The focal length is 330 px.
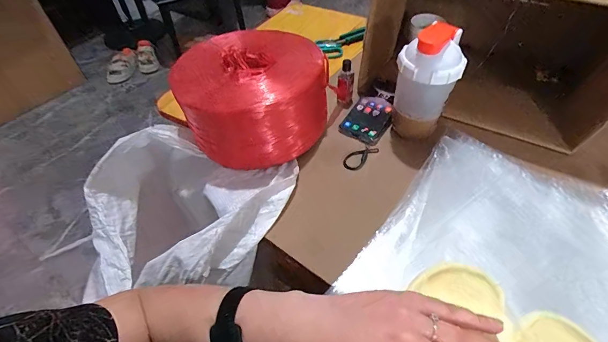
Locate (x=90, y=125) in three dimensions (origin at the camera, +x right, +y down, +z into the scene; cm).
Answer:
(-106.8, -22.7, 166.7)

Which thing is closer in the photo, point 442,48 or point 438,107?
point 442,48

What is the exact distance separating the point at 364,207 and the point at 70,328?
416mm

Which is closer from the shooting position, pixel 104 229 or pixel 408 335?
pixel 408 335

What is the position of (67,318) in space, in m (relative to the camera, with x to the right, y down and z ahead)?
(-0.198, 0.124, 0.279)

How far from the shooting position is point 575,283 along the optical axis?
413mm

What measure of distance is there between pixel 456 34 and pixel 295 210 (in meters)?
0.358

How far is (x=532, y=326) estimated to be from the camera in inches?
13.20

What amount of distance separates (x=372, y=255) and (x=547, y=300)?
210mm

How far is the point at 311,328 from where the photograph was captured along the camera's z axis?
276 millimetres

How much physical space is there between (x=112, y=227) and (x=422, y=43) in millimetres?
570

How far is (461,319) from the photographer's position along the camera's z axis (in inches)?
10.75

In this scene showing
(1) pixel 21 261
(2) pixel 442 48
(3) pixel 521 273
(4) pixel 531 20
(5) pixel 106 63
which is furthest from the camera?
(5) pixel 106 63

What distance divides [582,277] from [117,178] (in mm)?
760

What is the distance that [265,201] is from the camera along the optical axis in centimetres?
49.9

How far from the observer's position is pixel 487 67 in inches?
27.80

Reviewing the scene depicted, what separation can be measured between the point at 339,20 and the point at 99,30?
1.542m

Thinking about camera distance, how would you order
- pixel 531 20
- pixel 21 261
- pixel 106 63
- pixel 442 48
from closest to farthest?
1. pixel 442 48
2. pixel 531 20
3. pixel 21 261
4. pixel 106 63

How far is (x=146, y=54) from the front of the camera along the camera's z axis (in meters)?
1.873

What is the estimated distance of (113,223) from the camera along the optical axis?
1.851ft

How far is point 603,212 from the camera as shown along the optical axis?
1.554ft

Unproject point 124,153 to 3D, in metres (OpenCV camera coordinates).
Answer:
(-0.315, -0.031, 0.582)
